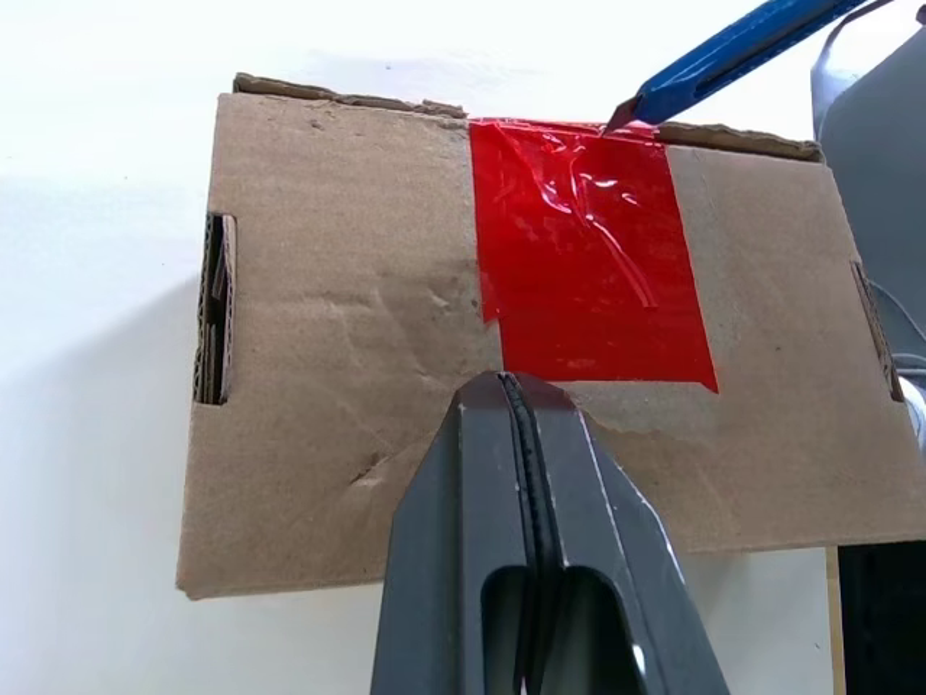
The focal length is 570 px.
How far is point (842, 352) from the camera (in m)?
0.13
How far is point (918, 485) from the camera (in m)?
0.12
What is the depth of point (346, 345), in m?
0.10
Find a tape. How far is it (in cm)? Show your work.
Location: (589, 252)
Edge pixels: (583, 125), (601, 379)
Size in pixels = sqrt((601 - 583)**2 + (379 - 125)**2) = 255 px
Physical size ~ 5.6 cm
Distance from the camera = focal length * physical size / size in pixels = 570 * 5.6 / 255 = 12.5 cm
